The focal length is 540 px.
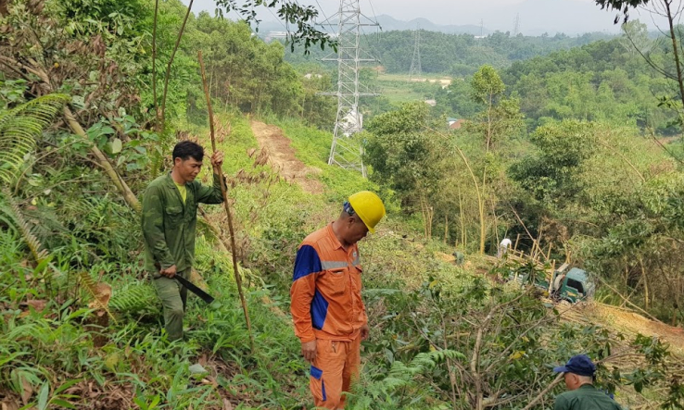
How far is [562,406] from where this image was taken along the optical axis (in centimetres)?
339

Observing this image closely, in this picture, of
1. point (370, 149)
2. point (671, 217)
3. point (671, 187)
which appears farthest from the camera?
point (370, 149)

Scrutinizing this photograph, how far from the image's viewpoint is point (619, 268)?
59.9 ft

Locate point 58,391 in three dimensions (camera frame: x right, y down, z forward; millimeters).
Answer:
(-1398, 919, 2606)

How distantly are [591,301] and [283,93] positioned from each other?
34301 millimetres

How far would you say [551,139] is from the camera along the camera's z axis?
22.1 meters

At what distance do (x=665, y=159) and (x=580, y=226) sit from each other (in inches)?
192

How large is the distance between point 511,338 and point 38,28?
5808 millimetres

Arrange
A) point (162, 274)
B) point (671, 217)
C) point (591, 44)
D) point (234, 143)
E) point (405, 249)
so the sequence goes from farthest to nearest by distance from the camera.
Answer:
point (591, 44) > point (234, 143) > point (405, 249) > point (671, 217) > point (162, 274)

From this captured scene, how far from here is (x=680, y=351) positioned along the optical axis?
1299 centimetres

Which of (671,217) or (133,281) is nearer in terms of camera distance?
(133,281)

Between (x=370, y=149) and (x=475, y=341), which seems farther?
(x=370, y=149)

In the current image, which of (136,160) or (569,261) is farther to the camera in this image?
(569,261)

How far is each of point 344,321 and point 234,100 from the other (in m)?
41.4

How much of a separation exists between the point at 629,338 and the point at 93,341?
38.9ft

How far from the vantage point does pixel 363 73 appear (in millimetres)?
66636

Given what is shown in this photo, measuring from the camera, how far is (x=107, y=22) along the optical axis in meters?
7.52

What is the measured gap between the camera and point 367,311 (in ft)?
17.5

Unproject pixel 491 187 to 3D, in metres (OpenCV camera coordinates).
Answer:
(6.82, -0.80, 24.87)

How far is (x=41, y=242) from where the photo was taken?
4.12m

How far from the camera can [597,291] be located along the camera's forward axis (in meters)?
18.8

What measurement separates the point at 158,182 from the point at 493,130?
998 inches

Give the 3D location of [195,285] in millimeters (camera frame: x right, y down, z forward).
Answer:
(-1163, 638, 4219)
